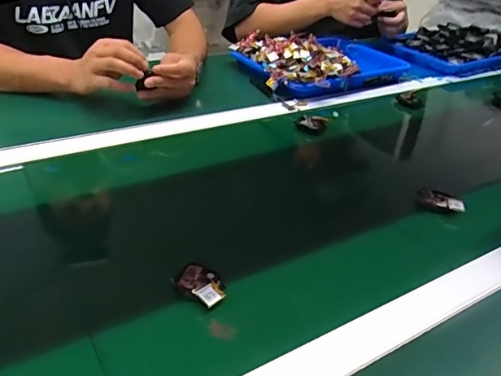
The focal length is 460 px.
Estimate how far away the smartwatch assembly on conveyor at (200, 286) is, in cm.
43.7
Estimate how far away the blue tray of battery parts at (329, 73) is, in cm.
97.0
